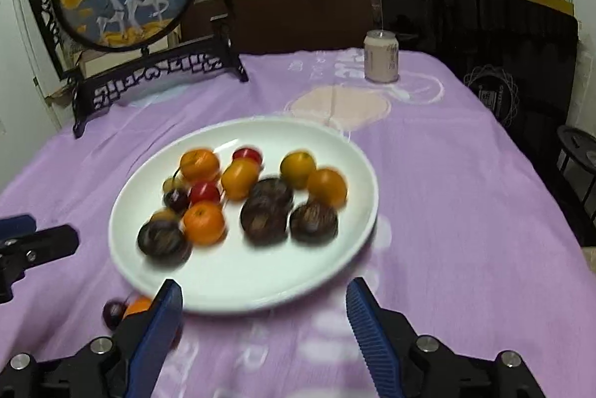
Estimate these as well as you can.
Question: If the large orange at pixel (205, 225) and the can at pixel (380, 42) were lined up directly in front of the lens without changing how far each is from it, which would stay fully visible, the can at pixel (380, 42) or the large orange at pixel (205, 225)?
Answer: the large orange

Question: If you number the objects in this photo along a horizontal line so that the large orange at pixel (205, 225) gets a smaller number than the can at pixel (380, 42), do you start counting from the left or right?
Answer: left

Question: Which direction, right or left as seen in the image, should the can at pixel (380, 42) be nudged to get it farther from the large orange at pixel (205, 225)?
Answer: right

